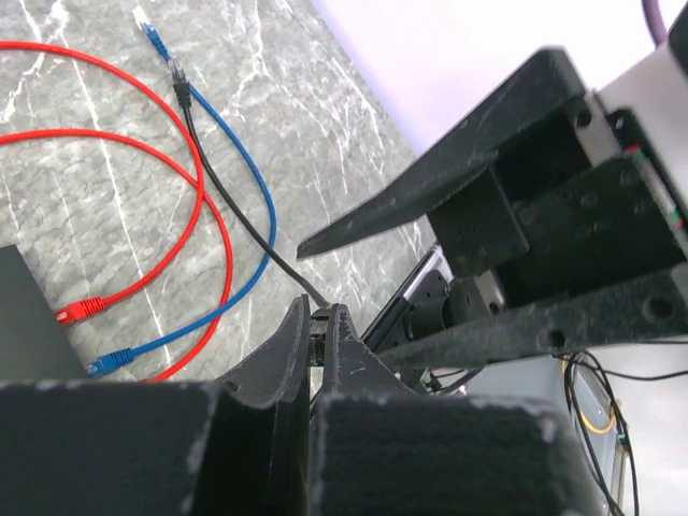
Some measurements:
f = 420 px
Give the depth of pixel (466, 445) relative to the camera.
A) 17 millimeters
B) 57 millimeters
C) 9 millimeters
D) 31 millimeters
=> D) 31 millimeters
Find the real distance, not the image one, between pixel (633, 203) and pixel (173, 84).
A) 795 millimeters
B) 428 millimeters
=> B) 428 millimeters
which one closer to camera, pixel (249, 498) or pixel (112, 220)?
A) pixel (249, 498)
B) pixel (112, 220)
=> A) pixel (249, 498)
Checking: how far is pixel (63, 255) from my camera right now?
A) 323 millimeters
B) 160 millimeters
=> A) 323 millimeters
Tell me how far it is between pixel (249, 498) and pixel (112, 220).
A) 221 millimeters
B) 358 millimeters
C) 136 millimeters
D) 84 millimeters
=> B) 358 millimeters
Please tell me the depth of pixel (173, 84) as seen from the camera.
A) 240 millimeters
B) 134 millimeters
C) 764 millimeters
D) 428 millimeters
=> D) 428 millimeters
